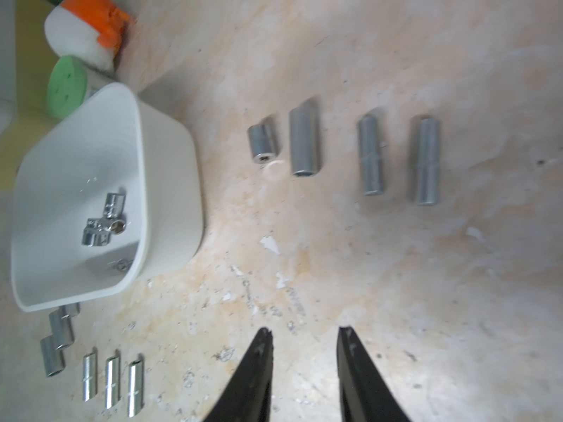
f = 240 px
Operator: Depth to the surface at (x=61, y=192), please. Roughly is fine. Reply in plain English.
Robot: It's roughly 0.31 metres from the lens.
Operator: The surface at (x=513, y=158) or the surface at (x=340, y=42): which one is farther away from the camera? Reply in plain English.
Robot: The surface at (x=340, y=42), by depth.
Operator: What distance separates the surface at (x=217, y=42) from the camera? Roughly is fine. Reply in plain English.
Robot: The depth is 0.25 metres.
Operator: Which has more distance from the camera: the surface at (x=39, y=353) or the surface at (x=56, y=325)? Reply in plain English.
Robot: The surface at (x=39, y=353) is the farther one.
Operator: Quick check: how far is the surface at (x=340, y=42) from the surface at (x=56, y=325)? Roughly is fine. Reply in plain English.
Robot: My estimate is 0.47 metres.
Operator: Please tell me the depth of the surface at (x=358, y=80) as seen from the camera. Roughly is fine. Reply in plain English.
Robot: Somewhere near 0.17 metres.
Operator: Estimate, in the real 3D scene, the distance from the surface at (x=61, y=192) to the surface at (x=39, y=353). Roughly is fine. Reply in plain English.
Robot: My estimate is 0.26 metres.
